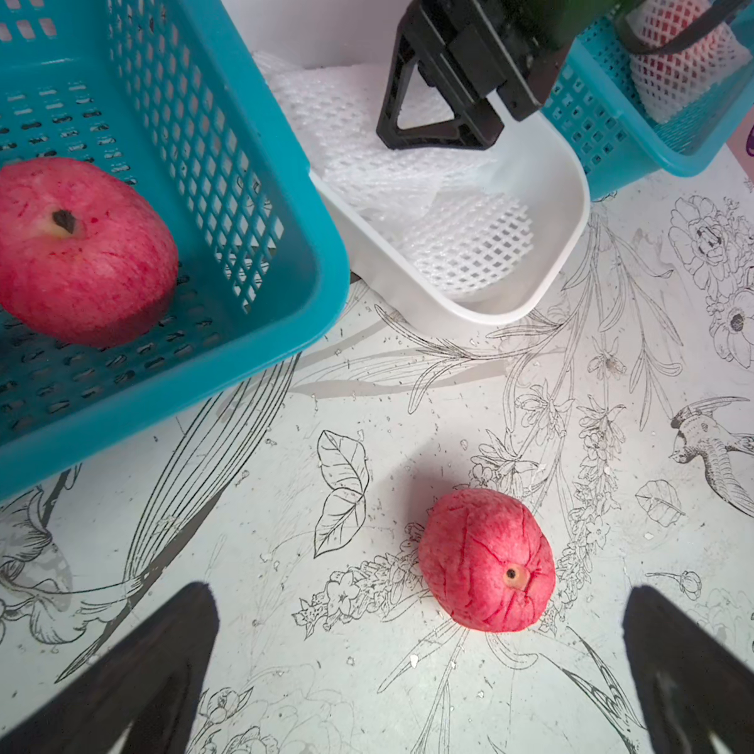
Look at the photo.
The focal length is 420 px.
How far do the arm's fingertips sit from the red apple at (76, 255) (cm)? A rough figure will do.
18 cm
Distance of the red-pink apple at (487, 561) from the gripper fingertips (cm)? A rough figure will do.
12 cm
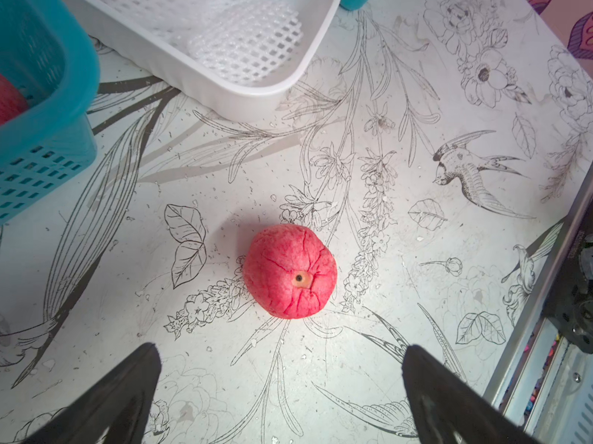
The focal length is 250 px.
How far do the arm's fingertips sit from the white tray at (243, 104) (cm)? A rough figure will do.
16 cm
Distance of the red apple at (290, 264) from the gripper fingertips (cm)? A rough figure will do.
7 cm
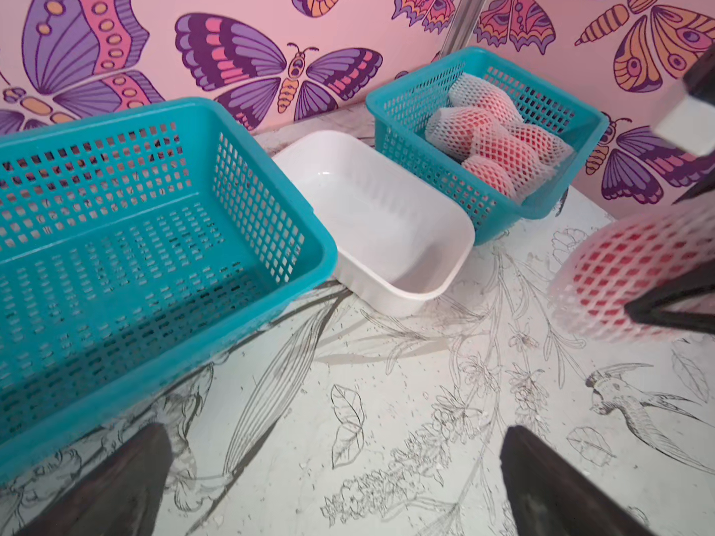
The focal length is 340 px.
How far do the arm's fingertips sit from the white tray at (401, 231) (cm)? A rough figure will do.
39 cm
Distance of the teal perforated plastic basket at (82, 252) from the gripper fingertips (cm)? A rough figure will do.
38 cm
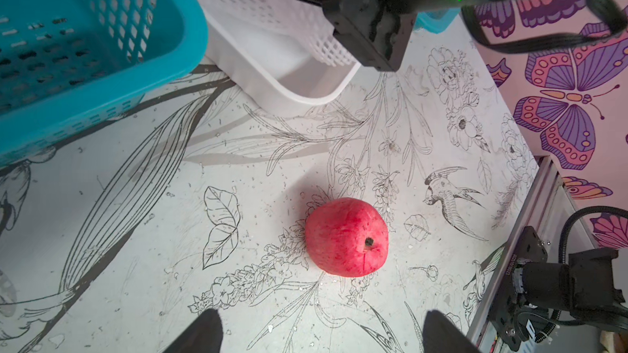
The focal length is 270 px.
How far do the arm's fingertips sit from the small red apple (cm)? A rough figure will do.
13 cm
